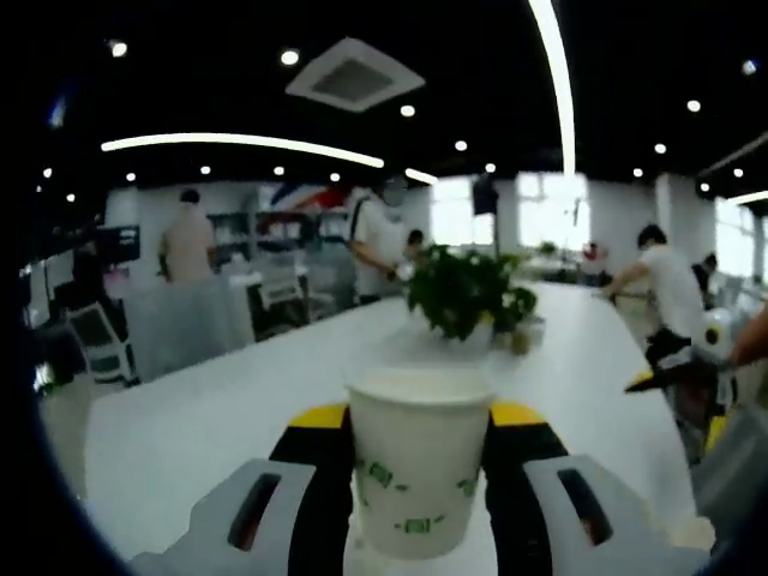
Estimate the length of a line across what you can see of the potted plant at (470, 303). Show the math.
Real size ≈ 24.7 cm
Endpoints: (464, 340), (479, 253)
Apparent size = √((479 - 464)² + (340 - 253)²) = 88 px
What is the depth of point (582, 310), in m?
1.071
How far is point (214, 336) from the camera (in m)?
0.676
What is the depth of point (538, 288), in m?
1.593
